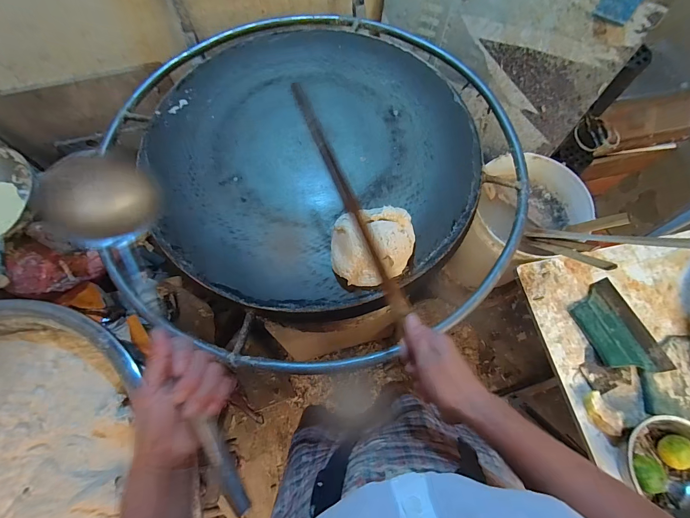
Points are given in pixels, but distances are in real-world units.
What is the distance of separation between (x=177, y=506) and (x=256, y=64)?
0.76m

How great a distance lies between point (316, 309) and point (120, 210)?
290mm

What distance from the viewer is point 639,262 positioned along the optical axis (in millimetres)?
726

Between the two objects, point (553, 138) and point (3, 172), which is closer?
point (3, 172)

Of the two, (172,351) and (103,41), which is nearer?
(172,351)

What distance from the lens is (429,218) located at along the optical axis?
1.861 ft

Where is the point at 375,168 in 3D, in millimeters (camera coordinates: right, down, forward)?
(57, -167, 603)

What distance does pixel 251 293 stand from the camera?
0.52 m

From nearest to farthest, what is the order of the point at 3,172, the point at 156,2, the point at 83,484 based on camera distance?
1. the point at 83,484
2. the point at 3,172
3. the point at 156,2

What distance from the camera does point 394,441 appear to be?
426 millimetres

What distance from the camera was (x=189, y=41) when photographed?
2.592 ft

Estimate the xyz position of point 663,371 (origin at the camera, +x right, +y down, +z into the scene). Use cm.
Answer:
(61.4, 21.6, 62.6)

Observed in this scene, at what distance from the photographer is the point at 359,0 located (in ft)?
2.69

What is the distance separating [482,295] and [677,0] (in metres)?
1.48

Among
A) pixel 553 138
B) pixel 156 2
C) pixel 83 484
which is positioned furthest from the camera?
pixel 553 138

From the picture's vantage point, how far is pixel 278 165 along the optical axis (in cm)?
59.9

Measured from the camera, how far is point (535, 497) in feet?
0.76

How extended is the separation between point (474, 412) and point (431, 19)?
3.142 feet

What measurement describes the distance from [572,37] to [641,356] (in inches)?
27.19

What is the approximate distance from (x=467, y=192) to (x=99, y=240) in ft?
1.79

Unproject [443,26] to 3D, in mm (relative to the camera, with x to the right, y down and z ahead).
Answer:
(260, -614, 860)

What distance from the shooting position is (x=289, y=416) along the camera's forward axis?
123.6cm
